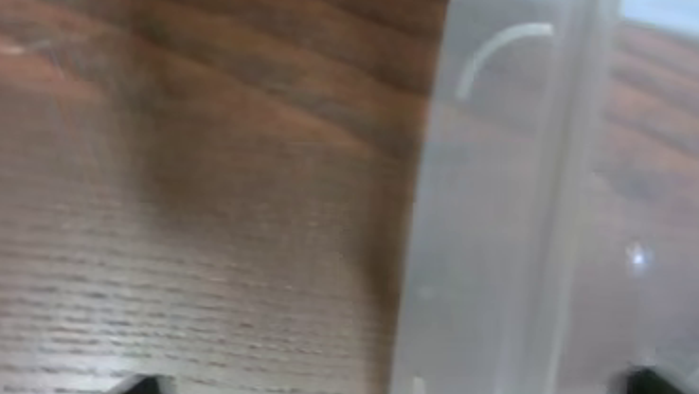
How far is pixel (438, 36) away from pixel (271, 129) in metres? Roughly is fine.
0.06 m
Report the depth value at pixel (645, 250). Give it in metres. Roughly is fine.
0.21 m
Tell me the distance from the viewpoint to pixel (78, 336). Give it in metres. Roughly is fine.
0.18 m
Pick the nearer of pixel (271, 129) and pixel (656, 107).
pixel (271, 129)
